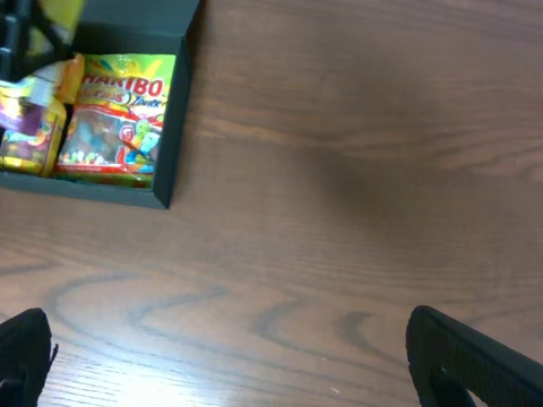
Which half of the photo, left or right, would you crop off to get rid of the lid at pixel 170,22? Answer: left
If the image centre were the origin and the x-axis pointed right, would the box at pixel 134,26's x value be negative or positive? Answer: negative
